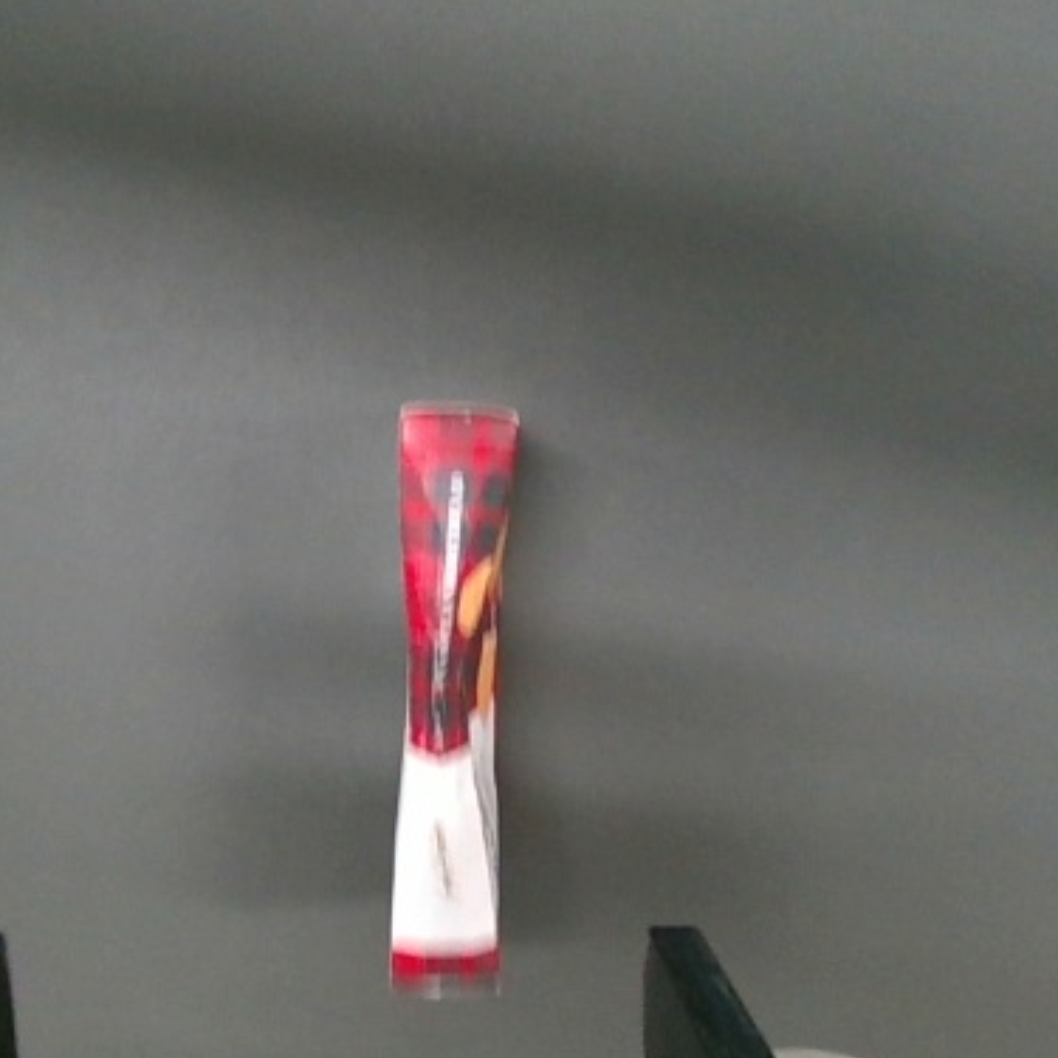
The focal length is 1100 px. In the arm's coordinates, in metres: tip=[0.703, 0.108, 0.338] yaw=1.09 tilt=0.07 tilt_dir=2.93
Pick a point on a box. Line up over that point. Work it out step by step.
Box: at (450, 695)
Spot straight below the gripper: (383, 634)
Error right in the picture ≈ 0.026 m
Error up in the picture ≈ -0.006 m
Picture right, in the arm's axes = (cos(yaw), sin(yaw)) = (cos(1.09), sin(1.09)) = (0.462, 0.887)
Picture up, in the arm's axes = (-sin(yaw), cos(yaw)) = (-0.887, 0.462)
Move = error right * picture right + error up * picture up = 0.026 * (0.462, 0.887) + (-0.006) * (-0.887, 0.462) = (0.017, 0.020) m
Target = tip + move = (0.703, 0.108) + (0.017, 0.020) = (0.720, 0.128) m
Distance to move = sqrt(0.017^2 + 0.020^2) = 0.026 m
Lined up before the move (within 0.02 m)? 0.026 >= 0.02, so no
